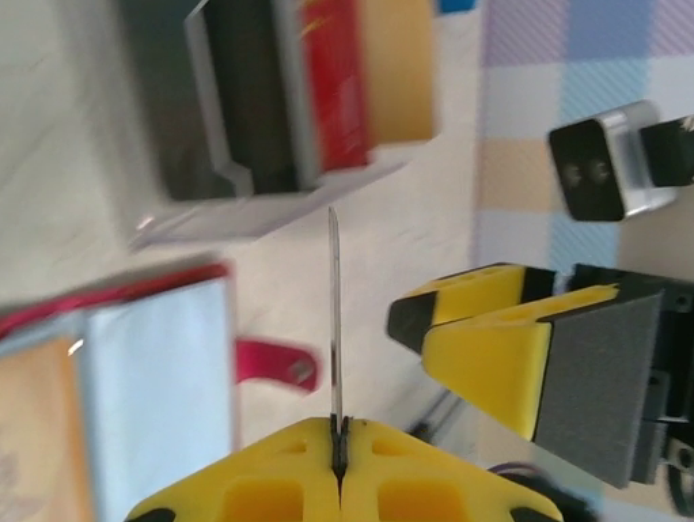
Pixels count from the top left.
Question: So how far away from us is the spot at pixel column 208, row 299 in this picture? A rough figure will do.
Answer: Around 23 centimeters.

Question: How far apart, point to point, are the spot at pixel column 285, row 375 and the spot at pixel column 641, row 116? A rough figure will do.
Answer: 18 centimeters

Question: I'm trying to figure out how much farther back the spot at pixel column 670, row 201 is than the spot at pixel column 586, row 461. Any idea? A rough figure will do.
Answer: The gap is 4 centimeters.

